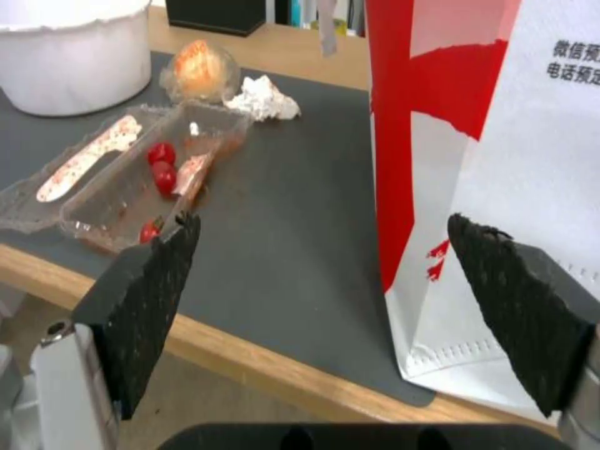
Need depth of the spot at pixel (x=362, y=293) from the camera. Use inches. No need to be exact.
Approximately 10 inches
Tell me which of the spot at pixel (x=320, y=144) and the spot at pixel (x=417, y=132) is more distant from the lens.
The spot at pixel (x=320, y=144)
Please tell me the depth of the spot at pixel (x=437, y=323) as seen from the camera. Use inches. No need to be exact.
Approximately 7 inches
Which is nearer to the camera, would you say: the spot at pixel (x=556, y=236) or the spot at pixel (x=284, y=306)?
The spot at pixel (x=556, y=236)
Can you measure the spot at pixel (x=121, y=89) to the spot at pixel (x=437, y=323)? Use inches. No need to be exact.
Approximately 18 inches
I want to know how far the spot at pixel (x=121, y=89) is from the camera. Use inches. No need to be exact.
Approximately 17 inches
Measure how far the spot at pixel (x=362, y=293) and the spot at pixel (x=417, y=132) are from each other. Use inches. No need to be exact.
Approximately 5 inches
